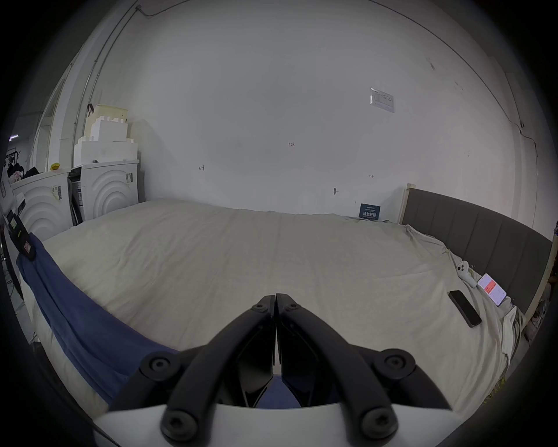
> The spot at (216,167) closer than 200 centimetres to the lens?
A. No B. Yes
B. Yes
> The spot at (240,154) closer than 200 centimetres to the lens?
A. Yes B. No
A. Yes
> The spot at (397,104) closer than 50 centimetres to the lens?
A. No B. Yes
A. No
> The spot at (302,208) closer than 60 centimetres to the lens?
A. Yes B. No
B. No
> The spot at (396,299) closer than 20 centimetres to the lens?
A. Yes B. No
B. No
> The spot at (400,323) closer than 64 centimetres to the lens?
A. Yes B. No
A. Yes
